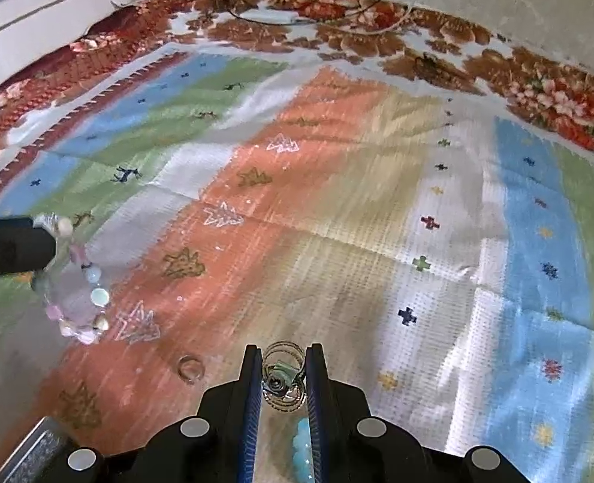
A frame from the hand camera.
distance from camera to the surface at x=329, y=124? Approximately 483 mm.
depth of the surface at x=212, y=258 Somewhere near 318 mm.
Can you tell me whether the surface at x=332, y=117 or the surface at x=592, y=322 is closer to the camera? The surface at x=592, y=322 is the nearer one.
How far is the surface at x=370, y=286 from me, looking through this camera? 300 mm or so.
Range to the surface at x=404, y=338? Estimated at 267 mm.
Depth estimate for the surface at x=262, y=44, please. About 725 mm from the camera.
